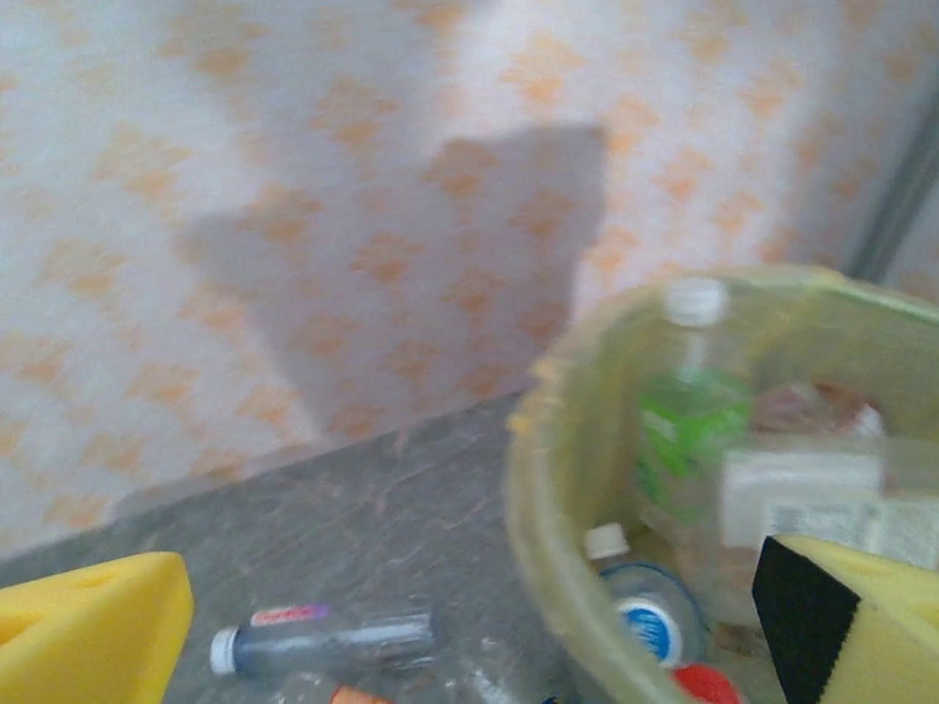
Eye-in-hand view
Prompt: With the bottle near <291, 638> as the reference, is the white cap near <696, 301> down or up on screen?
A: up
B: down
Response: A: up

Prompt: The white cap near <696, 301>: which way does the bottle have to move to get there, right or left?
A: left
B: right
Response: B: right

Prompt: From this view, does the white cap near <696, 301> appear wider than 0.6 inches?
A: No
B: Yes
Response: B: Yes

